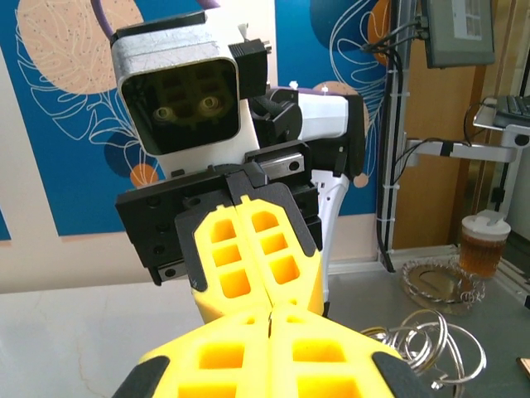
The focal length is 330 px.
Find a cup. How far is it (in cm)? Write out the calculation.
Pixel: (486, 230)
Opposite edges: (470, 272), (491, 210)
Span in the image = √((491 − 470)² + (272 − 210)²) = 65 px
Actual span ≈ 14.6 cm
Distance = focal length × actual span ÷ span in the image = 330 × 14.6 ÷ 65 = 74.1 cm
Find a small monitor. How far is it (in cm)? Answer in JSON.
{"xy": [460, 24], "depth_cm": 56.4}
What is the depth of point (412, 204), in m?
1.030
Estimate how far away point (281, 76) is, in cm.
67.9
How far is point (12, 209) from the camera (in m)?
0.747
